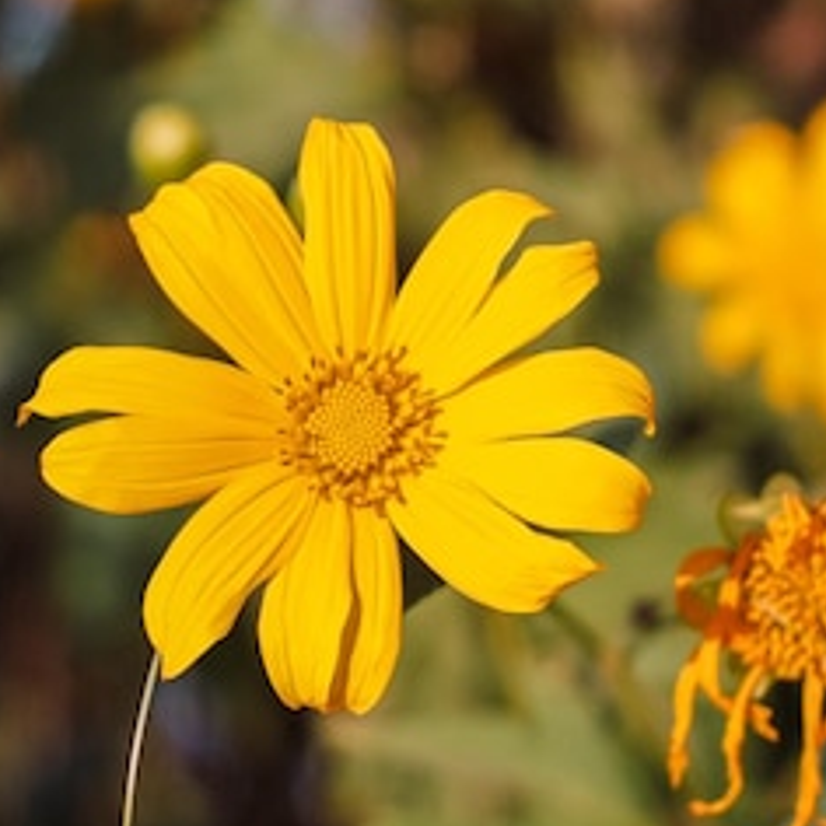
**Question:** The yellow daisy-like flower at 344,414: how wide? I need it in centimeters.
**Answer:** 8.8cm

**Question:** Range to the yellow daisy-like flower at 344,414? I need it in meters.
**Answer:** 0.500m

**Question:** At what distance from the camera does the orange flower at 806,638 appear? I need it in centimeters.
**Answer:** 49.7cm

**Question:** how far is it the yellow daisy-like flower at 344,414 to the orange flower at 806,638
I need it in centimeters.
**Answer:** 7.4cm

